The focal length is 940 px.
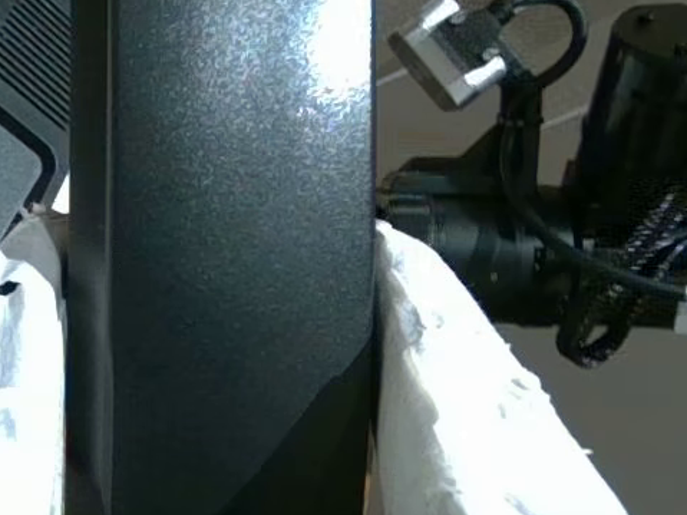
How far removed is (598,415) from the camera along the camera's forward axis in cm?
107.7

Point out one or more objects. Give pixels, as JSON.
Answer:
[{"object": "phone handset", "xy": [225, 125]}]

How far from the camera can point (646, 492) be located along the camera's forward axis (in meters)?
1.018

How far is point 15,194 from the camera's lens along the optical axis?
0.378 m

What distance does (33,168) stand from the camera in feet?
1.264

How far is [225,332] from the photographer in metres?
0.095

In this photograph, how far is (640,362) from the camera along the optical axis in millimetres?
1065
